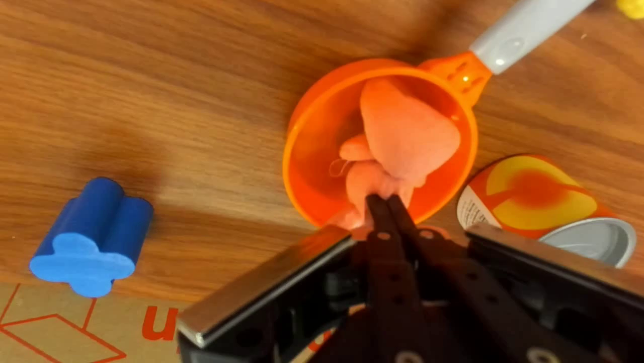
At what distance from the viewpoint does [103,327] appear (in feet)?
0.81

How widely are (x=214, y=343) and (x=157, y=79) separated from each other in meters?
0.12

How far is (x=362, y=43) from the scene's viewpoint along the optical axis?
16.0 centimetres

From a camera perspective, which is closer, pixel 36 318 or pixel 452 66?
pixel 452 66

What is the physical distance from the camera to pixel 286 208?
210 mm

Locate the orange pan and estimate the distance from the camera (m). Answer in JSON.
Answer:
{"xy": [322, 136], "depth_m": 0.186}

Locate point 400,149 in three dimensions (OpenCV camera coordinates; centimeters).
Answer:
(3.2, -1.4, 15.3)

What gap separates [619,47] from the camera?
6.94 inches

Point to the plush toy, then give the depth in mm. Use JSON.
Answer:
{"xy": [408, 133], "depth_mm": 151}

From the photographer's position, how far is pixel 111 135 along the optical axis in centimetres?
17.1

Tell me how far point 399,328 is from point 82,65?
0.517 feet

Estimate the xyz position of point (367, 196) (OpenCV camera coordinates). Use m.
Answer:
(0.020, 0.006, 0.166)

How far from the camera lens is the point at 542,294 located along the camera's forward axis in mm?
106

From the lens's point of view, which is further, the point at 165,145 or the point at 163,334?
the point at 163,334

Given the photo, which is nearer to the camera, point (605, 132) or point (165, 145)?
point (165, 145)

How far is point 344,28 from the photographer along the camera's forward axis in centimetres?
15.5

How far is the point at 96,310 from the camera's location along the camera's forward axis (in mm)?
251

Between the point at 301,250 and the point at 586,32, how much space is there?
0.542ft

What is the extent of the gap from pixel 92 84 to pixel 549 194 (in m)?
0.21
